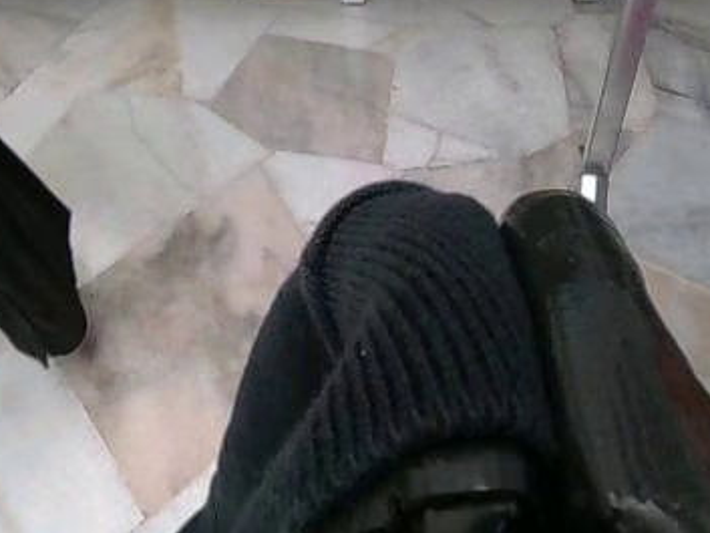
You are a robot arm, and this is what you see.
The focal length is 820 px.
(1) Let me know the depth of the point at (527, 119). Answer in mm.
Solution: 1140 millimetres
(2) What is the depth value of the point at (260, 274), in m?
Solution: 0.999 metres
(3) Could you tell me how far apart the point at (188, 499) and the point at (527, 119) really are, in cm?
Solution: 68.2 centimetres
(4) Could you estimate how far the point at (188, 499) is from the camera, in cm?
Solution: 82.1 centimetres
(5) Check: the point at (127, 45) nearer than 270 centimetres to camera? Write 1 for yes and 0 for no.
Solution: 1
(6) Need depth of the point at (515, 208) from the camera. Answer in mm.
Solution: 84 millimetres
